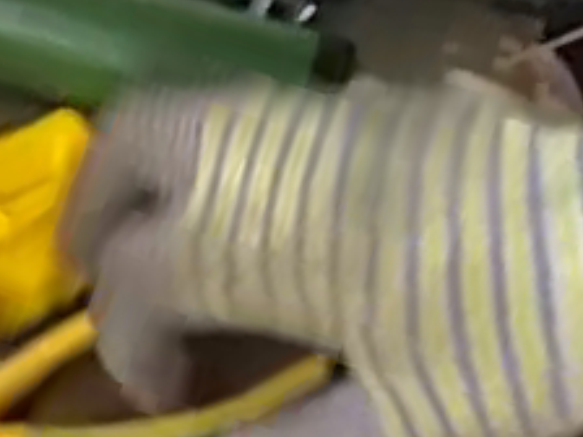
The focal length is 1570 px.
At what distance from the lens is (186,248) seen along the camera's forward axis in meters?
0.342

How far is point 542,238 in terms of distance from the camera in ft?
1.076

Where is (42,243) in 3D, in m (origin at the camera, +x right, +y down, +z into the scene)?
(-0.068, 0.007, 0.426)

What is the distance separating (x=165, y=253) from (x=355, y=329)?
0.147 feet

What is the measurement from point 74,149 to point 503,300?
159 mm

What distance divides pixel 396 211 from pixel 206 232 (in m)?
0.043

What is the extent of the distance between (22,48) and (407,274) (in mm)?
166

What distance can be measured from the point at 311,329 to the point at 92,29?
147mm

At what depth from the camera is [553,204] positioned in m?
0.333

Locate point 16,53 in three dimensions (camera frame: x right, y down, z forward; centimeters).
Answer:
(-7.8, -4.7, 44.7)

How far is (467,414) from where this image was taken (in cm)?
33.7

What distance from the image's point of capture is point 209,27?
45.2cm

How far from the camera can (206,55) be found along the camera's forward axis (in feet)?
1.488

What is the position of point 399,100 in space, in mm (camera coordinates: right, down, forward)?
(25, -27, 364)

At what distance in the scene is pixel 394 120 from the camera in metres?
0.350

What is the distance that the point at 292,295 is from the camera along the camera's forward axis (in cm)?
33.5

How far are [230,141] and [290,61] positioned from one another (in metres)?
0.110

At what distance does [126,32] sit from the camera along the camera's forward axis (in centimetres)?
44.8
